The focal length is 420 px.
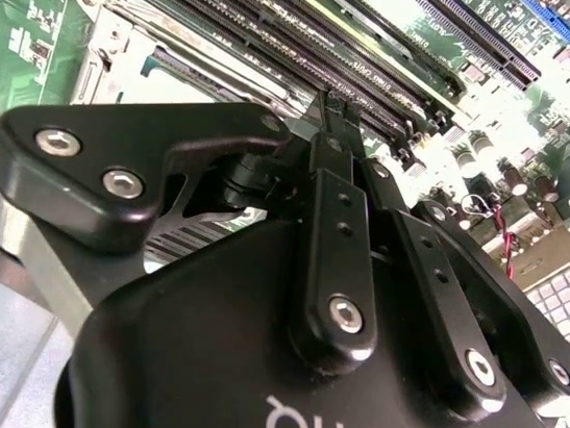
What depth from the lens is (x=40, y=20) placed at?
152 millimetres

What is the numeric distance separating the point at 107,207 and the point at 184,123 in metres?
0.036

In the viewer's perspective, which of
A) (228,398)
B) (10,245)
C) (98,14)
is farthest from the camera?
(98,14)

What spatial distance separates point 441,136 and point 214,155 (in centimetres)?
9.4

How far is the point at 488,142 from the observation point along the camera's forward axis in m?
0.170

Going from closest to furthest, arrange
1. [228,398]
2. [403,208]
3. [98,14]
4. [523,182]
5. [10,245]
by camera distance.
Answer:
[228,398] → [10,245] → [403,208] → [98,14] → [523,182]

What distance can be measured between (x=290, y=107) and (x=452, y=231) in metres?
0.081

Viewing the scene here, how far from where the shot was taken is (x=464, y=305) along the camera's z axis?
88 millimetres

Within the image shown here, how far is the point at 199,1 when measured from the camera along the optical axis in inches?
5.62

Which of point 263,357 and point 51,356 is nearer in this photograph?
point 263,357

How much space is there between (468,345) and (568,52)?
0.428 feet

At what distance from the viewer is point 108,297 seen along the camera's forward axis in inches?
2.57

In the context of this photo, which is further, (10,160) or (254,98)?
(254,98)

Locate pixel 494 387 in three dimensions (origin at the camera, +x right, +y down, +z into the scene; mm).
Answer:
(37, 31, 72)

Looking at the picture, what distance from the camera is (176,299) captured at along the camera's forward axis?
6.6 cm

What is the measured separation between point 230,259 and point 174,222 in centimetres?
3.3

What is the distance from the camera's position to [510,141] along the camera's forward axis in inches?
6.83

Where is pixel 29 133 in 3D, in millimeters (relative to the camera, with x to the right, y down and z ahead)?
(-46, -14, 75)

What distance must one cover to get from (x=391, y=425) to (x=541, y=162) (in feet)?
0.527

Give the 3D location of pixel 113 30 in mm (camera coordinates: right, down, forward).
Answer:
(-61, -65, 147)

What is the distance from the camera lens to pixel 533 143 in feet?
0.570

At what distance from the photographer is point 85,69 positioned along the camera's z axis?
157mm

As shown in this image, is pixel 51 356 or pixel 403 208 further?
pixel 51 356
